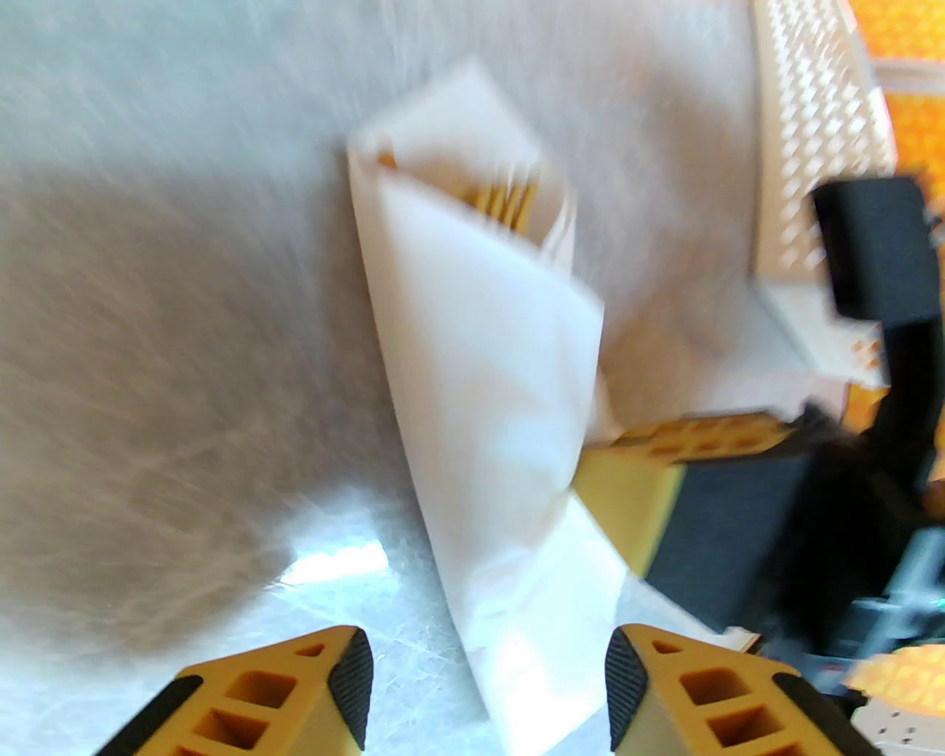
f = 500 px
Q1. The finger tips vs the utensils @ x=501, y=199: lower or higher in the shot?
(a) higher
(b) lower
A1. b

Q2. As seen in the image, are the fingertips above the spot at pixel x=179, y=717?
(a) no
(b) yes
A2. b

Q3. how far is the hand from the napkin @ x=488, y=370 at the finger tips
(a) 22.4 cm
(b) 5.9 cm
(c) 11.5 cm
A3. b

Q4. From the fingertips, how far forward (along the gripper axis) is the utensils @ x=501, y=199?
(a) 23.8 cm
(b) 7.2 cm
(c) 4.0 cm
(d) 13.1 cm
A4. b

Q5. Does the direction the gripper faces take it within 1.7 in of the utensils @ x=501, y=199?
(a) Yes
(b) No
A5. b

